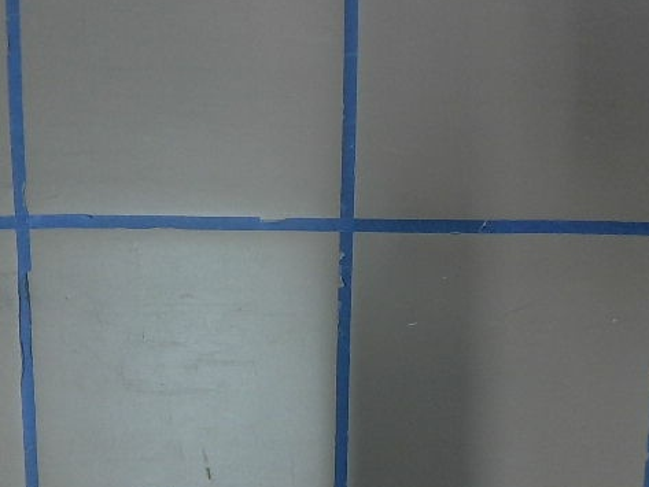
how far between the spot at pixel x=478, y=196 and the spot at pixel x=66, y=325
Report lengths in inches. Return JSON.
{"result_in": 12.8}

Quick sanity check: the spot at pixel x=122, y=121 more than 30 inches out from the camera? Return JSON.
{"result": false}

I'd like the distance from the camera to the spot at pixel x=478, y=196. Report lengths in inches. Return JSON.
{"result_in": 18.7}

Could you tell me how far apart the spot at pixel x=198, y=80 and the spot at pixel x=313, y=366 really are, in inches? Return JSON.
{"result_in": 9.0}

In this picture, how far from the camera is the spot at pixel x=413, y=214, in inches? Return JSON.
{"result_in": 18.7}

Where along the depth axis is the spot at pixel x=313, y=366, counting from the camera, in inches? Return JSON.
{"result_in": 19.0}

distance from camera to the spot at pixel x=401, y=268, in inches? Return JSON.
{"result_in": 18.8}

